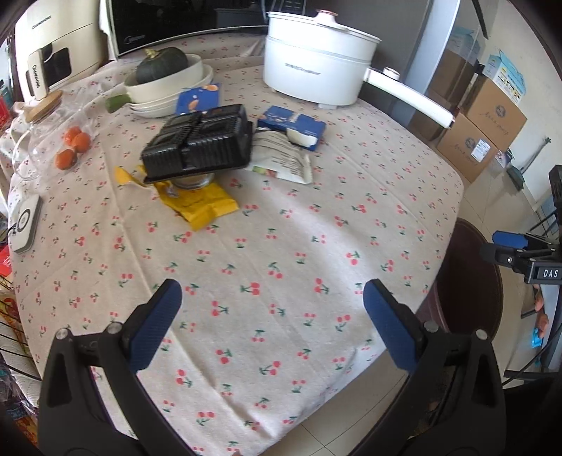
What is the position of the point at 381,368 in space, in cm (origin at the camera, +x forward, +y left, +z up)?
(40.2, -28.0, -37.6)

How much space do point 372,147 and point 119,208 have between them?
383 mm

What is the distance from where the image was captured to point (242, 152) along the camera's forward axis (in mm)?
187

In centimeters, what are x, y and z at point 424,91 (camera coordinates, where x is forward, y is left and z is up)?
(37.6, -39.4, 33.4)

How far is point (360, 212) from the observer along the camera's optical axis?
0.23m

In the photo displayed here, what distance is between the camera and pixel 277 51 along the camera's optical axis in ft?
1.01

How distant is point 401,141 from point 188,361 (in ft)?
1.57

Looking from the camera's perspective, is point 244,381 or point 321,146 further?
point 321,146

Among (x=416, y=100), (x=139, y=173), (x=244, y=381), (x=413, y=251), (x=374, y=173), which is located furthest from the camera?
(x=416, y=100)

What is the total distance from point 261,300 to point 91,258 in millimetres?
194

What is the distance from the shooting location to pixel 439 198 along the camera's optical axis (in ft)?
0.90

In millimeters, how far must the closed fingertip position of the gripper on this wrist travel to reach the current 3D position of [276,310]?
67

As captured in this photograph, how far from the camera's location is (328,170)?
0.884 feet

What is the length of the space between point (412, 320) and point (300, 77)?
15.53 inches

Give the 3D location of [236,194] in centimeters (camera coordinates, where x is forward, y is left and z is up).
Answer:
(24.4, 4.0, 3.1)

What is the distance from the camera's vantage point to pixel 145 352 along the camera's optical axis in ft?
0.21

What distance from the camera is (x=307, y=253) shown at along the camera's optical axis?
0.21 meters

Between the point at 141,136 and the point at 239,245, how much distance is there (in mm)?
250

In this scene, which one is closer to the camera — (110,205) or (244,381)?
(244,381)

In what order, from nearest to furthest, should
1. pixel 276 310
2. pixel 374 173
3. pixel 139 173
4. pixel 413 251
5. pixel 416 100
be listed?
pixel 276 310, pixel 413 251, pixel 139 173, pixel 374 173, pixel 416 100

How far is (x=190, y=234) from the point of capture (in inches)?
8.25

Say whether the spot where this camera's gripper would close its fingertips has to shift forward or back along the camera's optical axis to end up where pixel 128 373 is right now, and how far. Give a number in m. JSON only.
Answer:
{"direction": "back", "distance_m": 0.089}

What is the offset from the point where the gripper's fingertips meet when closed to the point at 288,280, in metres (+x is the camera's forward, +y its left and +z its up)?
(0.065, -0.016, -0.021)

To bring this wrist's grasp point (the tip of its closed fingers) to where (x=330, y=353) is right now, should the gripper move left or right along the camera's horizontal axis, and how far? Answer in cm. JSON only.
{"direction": "right", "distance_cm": 5.1}

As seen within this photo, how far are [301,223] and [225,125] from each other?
4.98 inches

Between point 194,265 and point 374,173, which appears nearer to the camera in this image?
point 194,265

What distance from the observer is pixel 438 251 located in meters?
0.21
